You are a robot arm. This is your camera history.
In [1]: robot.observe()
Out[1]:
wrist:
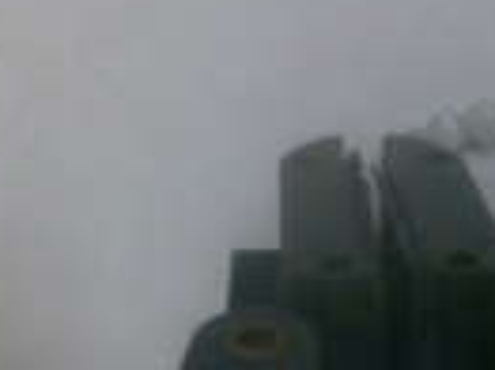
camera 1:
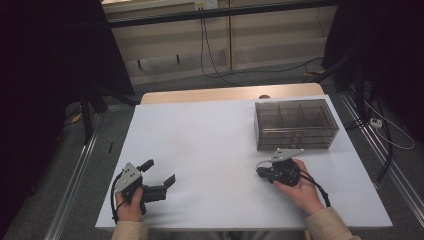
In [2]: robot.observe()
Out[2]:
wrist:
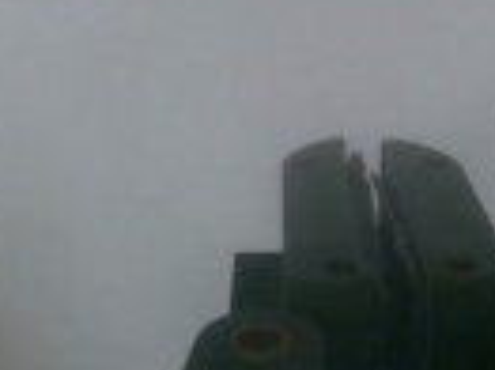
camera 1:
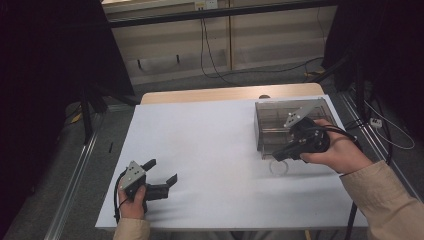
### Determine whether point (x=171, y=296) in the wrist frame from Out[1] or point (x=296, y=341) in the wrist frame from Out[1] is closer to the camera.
point (x=296, y=341) in the wrist frame from Out[1]

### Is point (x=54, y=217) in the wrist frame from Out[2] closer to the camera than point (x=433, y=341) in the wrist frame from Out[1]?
nope

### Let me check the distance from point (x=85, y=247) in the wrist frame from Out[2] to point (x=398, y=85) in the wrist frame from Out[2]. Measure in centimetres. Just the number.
11.8

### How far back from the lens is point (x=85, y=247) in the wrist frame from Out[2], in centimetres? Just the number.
27.8

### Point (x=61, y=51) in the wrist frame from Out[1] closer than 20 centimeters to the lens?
yep

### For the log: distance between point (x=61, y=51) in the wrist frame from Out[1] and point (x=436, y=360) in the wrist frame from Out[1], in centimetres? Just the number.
9.0

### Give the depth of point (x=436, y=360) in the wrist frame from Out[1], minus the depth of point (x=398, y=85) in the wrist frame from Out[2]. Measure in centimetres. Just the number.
-19.7

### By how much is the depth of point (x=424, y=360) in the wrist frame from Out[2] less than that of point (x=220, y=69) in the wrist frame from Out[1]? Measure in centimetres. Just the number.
5.2

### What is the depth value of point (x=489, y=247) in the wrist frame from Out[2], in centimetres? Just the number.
8.3

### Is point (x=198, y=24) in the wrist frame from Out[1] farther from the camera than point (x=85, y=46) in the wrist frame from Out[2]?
nope

